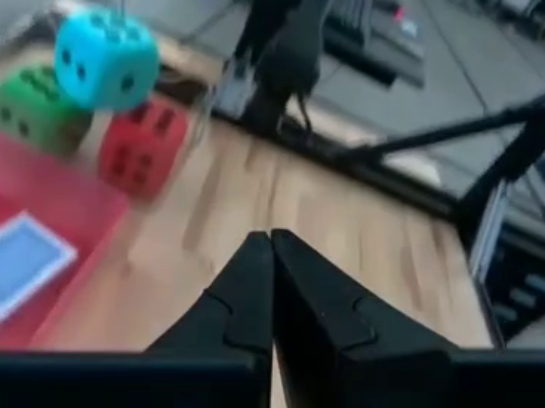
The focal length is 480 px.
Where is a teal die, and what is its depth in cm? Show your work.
Location: (105, 58)
Endpoints: (53, 55), (158, 63)
Size in the image = √((158 − 53)² + (63 − 55)²) = 105 px
Real size ≈ 10.7 cm
Depth = focal length × real size / size in the image = 480 × 10.7 / 105 = 48.9 cm
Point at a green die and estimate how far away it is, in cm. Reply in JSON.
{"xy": [42, 107], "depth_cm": 48.5}
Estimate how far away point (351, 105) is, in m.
2.997
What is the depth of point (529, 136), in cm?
67.4
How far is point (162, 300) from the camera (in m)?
0.457
